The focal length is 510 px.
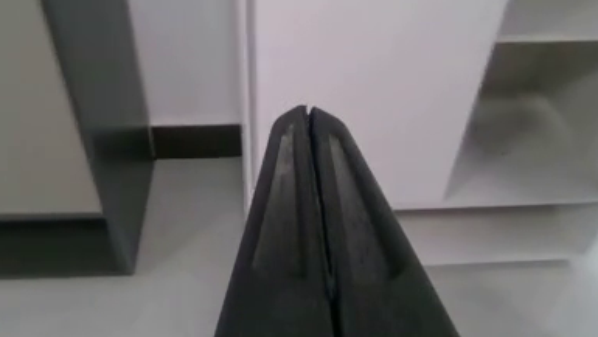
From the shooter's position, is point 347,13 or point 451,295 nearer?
point 347,13

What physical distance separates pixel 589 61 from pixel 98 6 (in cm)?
62.0

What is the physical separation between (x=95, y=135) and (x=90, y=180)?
0.052 metres

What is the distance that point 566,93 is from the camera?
0.729 meters

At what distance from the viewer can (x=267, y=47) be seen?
0.452 m

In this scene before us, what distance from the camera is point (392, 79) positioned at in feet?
1.626

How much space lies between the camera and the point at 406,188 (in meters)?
0.601

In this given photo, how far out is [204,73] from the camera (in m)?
0.750

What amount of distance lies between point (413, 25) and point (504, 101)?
1.205 feet

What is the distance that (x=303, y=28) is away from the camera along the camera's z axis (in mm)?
445

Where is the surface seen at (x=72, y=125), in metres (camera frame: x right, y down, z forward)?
(-0.227, -0.043, 0.490)

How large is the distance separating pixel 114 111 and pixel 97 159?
0.283 ft

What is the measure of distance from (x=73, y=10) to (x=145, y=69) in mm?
273

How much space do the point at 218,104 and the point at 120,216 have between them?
0.819 ft

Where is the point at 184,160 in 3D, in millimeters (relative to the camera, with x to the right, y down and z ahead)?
(-190, -13, 827)

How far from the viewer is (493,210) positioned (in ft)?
2.430

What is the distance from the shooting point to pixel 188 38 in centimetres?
70.8

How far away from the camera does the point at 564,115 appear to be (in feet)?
2.406

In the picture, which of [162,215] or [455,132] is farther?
[162,215]

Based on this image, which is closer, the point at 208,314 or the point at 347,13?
the point at 347,13

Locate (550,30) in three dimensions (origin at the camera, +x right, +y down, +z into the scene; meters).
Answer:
(0.264, -0.146, 0.540)
